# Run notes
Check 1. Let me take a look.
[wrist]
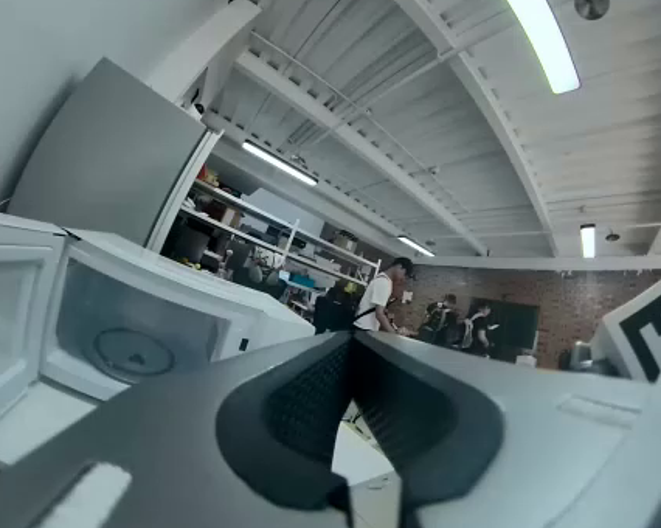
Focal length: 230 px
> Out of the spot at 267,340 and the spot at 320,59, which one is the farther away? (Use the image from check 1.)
The spot at 320,59
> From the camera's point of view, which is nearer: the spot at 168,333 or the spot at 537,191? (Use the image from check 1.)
The spot at 168,333
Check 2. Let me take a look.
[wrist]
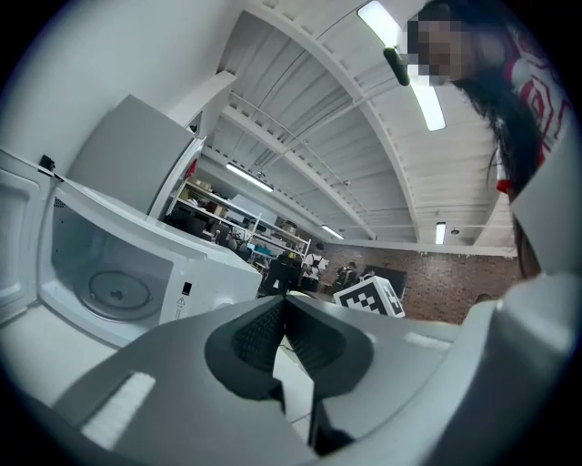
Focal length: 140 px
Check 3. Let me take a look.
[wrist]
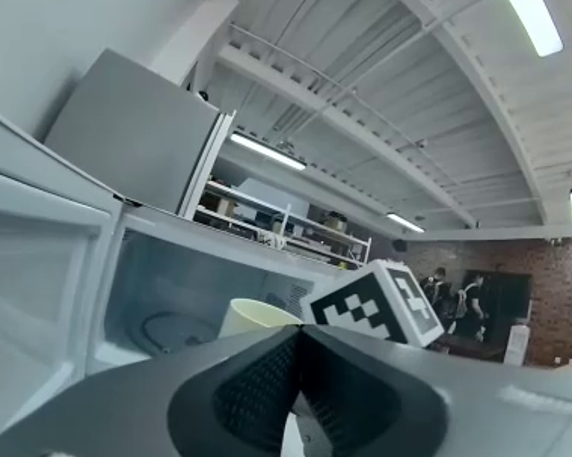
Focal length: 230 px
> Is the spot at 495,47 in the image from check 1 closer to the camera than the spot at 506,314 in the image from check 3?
Yes
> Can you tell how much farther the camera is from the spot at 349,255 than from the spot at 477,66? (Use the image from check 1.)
295.9 centimeters
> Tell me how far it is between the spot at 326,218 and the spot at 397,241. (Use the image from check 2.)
235.2 centimeters
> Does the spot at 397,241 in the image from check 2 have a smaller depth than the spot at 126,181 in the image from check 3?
No
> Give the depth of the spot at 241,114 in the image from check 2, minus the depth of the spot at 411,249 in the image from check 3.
-255.5 centimeters
